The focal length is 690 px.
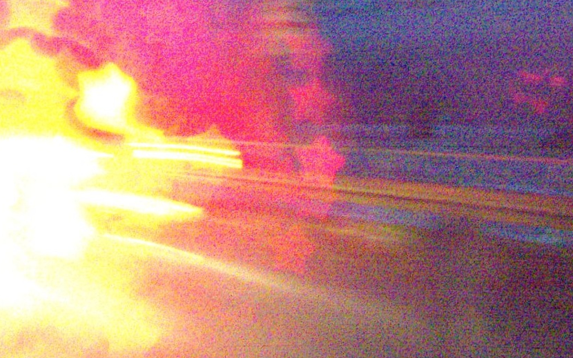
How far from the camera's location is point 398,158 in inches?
343

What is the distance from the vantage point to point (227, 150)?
5044 millimetres

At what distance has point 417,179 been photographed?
7.10 meters

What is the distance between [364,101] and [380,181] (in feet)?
5.91

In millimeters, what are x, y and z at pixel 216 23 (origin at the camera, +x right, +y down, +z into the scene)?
(-902, -1973, 8894)

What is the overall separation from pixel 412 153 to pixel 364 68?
4.03ft

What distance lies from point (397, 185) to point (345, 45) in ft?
7.86

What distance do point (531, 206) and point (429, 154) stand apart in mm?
17328

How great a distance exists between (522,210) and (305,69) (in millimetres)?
17204

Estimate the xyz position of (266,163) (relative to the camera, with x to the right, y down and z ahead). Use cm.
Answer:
(-14, -12, 528)

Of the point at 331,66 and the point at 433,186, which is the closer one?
the point at 433,186

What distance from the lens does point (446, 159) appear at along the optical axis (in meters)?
8.12

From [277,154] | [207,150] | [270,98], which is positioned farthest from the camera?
[270,98]

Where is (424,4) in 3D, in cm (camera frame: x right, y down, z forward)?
(283, -346, 1362)

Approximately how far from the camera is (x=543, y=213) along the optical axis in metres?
23.5

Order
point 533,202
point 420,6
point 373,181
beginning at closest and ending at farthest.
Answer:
point 373,181 → point 420,6 → point 533,202

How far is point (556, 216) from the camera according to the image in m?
23.0

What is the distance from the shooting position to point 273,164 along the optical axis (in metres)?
5.34

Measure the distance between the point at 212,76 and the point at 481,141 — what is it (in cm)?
352

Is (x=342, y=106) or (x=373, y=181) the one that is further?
(x=342, y=106)

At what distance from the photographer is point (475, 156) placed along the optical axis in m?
7.84

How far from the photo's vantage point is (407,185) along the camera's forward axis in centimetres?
708

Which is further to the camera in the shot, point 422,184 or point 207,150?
point 422,184
